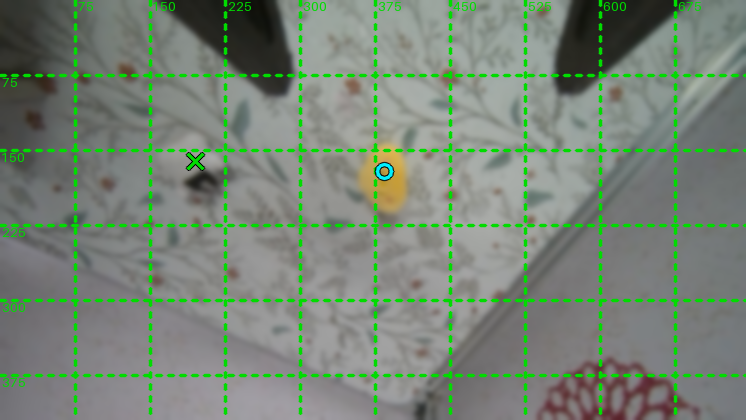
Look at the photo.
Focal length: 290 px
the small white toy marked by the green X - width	5 centimeters
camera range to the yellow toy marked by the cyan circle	28 centimeters
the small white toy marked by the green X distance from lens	28 centimeters
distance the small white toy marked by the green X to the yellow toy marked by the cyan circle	18 centimeters
